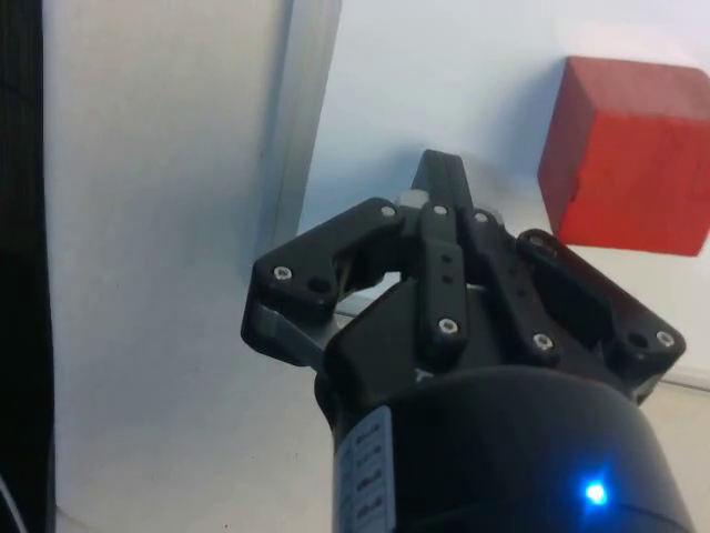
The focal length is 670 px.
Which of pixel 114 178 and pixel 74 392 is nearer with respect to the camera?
pixel 114 178

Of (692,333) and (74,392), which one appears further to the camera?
(74,392)

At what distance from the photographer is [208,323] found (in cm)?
34.4

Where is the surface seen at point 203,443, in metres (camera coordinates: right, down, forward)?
(-0.090, 0.097, 0.398)

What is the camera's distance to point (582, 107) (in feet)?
0.730

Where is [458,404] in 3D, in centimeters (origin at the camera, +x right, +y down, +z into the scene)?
(1.8, 2.2, 11.7)

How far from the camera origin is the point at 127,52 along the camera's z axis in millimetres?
266

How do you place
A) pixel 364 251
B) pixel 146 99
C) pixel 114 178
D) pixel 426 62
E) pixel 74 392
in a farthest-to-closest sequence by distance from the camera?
pixel 74 392, pixel 114 178, pixel 146 99, pixel 426 62, pixel 364 251

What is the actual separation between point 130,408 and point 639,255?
0.279m

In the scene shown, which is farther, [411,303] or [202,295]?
[202,295]

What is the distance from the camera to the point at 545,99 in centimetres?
26.1

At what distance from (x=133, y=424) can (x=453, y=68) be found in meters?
0.270

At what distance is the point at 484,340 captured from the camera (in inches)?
5.98

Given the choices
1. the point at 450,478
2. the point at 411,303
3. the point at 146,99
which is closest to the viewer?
the point at 450,478

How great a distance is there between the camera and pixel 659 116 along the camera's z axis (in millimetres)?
206

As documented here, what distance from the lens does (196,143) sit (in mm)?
286

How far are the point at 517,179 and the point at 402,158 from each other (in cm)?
4.9

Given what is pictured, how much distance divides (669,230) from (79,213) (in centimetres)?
24.7

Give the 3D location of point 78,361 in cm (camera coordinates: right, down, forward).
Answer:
(-15.0, 4.5, 36.6)

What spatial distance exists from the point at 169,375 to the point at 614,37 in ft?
0.881

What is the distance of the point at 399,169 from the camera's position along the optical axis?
282 millimetres

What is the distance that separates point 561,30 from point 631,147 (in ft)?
0.199

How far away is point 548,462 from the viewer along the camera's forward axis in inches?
4.19
